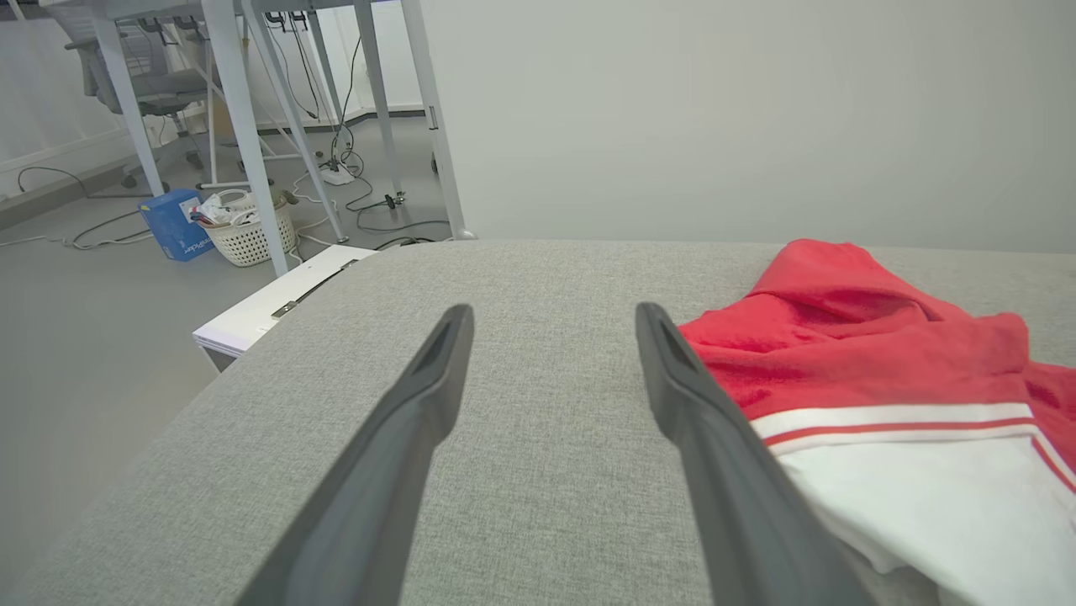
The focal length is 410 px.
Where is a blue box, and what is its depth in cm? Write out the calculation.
Pixel: (181, 236)
Opposite edges: (165, 193), (193, 257)
Size in pixels = sqrt((193 - 165)^2 + (257 - 193)^2) = 70 px
True size: about 21.2 cm
Distance from the camera = focal length * true size / size in pixels = 410 * 21.2 / 70 = 124.2 cm
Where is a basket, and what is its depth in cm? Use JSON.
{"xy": [240, 245], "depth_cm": 121.6}
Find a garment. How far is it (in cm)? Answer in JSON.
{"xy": [913, 419], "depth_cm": 18.6}
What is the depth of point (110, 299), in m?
1.20
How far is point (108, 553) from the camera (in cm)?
19.8
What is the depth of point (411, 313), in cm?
34.1
